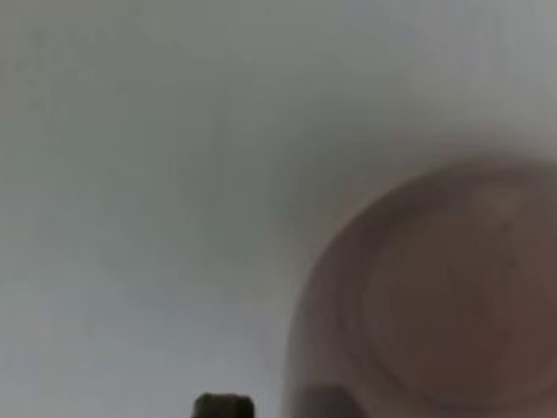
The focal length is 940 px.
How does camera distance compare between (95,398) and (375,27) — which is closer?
(375,27)

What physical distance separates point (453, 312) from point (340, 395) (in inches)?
0.93

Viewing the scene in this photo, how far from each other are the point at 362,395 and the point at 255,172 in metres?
0.043

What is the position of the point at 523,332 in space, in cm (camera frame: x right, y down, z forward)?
(3.9, 2.0, 15.4)

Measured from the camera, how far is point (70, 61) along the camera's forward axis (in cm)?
13.5

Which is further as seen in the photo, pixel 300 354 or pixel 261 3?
pixel 300 354

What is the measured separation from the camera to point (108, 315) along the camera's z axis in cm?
15.2

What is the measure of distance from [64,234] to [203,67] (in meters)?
0.034

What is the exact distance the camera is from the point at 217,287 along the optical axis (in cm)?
15.2

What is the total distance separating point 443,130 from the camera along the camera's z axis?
0.476 ft

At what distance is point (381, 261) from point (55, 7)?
6.2 centimetres

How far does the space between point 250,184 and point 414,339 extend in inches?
1.45

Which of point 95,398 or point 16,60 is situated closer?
point 16,60

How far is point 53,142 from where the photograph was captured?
139 millimetres

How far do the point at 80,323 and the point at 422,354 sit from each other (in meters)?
0.055

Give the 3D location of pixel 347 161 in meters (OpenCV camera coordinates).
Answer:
(0.011, -0.007, 0.146)

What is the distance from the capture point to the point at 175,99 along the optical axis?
13.9 centimetres

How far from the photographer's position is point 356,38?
0.452 feet

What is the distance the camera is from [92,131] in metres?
0.139

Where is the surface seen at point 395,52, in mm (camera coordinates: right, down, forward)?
(17, -23, 139)

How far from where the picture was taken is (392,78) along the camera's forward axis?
141mm
